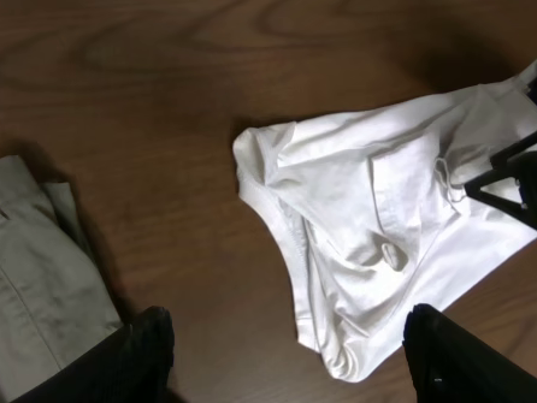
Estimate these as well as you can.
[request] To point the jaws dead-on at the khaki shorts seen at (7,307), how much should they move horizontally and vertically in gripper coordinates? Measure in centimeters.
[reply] 19.4 to the left / 11.9 down
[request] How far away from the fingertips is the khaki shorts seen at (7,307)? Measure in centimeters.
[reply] 26.2
